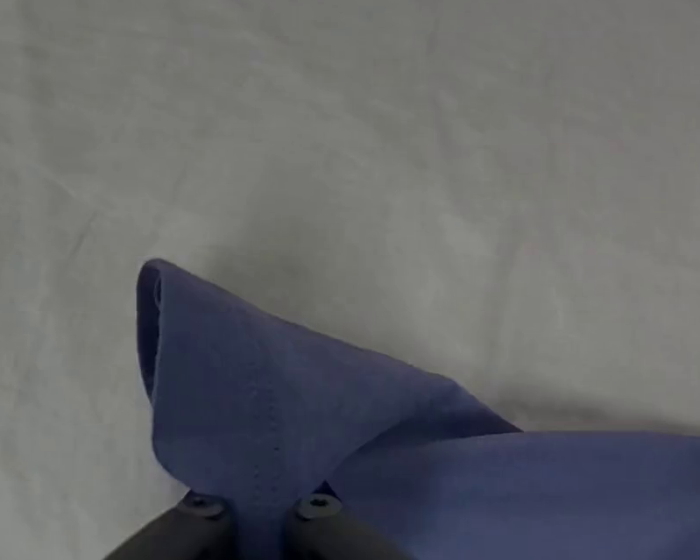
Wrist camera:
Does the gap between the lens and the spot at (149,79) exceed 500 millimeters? No
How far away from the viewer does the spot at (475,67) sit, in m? 0.361 meters
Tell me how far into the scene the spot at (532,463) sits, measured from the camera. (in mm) 227 millimeters
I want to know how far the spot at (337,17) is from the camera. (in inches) 13.7 inches
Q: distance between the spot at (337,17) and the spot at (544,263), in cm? 23.5 centimeters
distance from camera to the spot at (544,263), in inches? 11.7 inches
